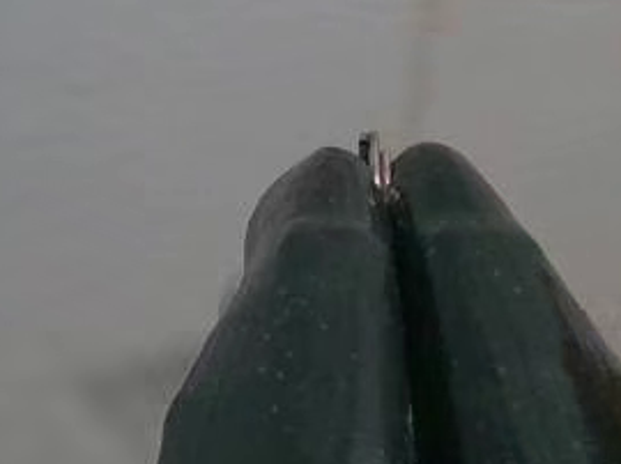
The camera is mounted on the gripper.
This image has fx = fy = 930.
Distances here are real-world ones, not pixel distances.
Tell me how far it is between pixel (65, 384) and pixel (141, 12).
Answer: Around 22.3 cm, point to point.
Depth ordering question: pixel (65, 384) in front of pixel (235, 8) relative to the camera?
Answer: Nope
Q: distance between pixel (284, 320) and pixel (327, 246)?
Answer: Best guess: 0.9 cm.
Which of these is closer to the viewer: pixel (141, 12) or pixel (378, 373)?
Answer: Looks like pixel (378, 373).
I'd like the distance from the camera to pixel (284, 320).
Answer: It's roughly 6.7 cm from the lens.
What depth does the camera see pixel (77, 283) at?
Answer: Roughly 49.5 cm.
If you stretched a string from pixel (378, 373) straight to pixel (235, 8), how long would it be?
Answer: Just about 37.5 cm.
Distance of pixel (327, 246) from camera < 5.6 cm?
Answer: Nope
